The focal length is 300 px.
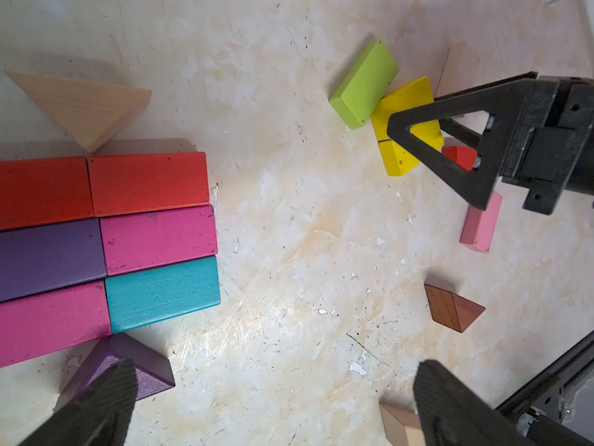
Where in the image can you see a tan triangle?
(82, 107)

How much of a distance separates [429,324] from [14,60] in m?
0.37

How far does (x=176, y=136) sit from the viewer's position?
0.17 meters

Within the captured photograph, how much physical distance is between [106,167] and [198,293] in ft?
0.27

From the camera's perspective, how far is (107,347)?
0.470 feet

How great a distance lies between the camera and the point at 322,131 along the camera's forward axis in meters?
0.23

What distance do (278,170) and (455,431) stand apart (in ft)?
0.53

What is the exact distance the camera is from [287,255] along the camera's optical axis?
0.725 feet

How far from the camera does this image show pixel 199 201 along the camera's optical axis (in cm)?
16.8

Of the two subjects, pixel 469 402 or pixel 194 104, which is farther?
pixel 194 104

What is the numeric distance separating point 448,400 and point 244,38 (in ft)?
0.66

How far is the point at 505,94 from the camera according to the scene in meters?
0.16

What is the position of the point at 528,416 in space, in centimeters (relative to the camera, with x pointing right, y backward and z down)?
(28.8, -41.2, 22.7)

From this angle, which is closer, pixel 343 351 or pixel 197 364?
pixel 197 364

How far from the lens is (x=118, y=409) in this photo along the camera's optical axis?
0.294ft

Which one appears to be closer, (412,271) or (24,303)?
(24,303)

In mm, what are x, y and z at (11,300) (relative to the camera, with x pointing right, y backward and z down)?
(-133, -128, 34)

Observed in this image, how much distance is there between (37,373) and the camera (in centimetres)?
14.8
